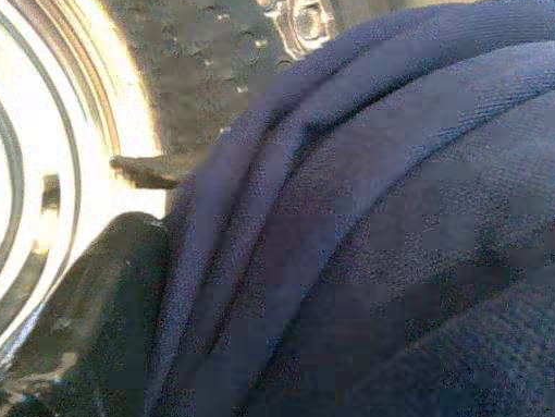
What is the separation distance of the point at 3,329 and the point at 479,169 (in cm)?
52.6

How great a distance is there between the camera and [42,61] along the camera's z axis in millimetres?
453

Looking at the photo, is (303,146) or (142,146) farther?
(142,146)

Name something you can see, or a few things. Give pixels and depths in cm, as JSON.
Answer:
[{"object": "cloth", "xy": [407, 252], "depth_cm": 6.3}]

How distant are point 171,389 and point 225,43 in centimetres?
35.6

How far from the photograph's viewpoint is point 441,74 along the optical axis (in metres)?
0.07

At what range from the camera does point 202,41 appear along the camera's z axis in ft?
1.32

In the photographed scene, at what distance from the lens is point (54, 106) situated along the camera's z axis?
18.38 inches

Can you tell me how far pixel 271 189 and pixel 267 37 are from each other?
0.990 feet

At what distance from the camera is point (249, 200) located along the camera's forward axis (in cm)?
7.9

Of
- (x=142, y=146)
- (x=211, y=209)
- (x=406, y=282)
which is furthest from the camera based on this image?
(x=142, y=146)

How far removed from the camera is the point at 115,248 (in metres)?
0.08

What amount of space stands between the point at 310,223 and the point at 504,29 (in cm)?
5.3

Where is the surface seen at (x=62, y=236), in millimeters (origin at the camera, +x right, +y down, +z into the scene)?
(-242, 32, 492)

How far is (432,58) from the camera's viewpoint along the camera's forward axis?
0.08 metres

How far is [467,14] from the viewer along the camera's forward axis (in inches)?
3.25

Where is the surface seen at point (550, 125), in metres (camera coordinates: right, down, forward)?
(0.038, -0.012, 0.062)
